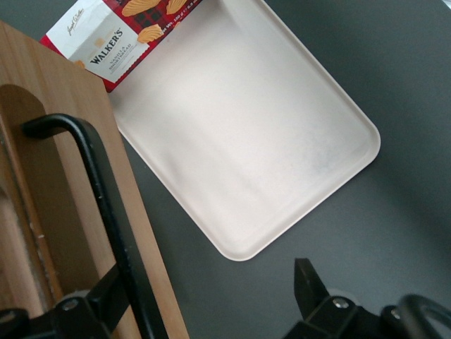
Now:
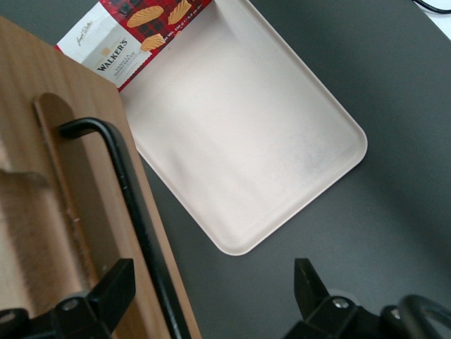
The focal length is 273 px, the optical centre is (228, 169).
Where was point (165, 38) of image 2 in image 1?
[163, 29]
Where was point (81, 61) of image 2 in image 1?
[72, 53]
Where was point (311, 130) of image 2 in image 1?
[320, 127]
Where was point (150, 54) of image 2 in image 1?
[148, 46]
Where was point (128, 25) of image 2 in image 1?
[123, 13]
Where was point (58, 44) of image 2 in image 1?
[47, 33]
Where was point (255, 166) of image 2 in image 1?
[260, 165]
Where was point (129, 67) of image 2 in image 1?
[125, 60]
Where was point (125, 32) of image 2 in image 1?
[119, 22]
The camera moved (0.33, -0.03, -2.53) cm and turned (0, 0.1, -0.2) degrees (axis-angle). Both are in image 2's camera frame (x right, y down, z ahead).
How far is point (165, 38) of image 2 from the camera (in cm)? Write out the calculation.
Same point in image 1: (163, 29)
Lens distortion: small
Corrected for the turn = (163, 29) rotated by (0, -0.1, 0.2) degrees = (163, 29)
Disparity in y = 29 − 38 = -9 px, too small to triangulate
Depth by eye ≈ 39.7 cm
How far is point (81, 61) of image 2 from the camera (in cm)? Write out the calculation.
Same point in image 1: (72, 53)
Lens distortion: small
Corrected for the turn = (72, 53) rotated by (0, -0.1, 0.2) degrees = (72, 52)
Disparity in x = 72 − 81 = -9 px, too small to triangulate
Depth by eye ≈ 32.6 cm
